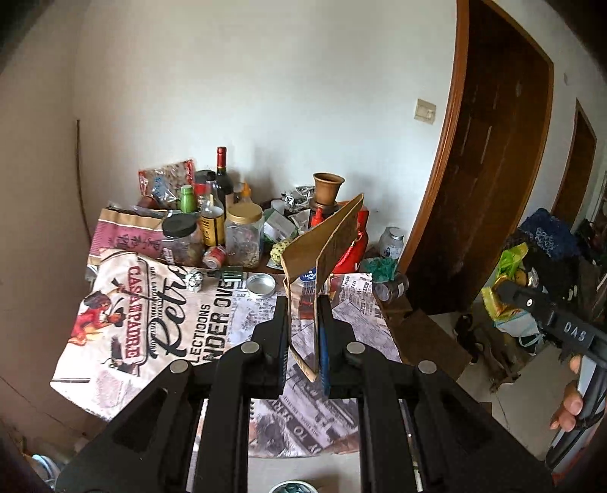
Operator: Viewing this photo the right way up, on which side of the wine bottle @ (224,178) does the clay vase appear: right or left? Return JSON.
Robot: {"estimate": "right"}
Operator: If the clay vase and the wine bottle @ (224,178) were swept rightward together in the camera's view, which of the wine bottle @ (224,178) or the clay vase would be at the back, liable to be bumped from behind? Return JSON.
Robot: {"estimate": "the wine bottle"}
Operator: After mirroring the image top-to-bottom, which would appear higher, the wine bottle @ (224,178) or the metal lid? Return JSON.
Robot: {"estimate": "the metal lid"}
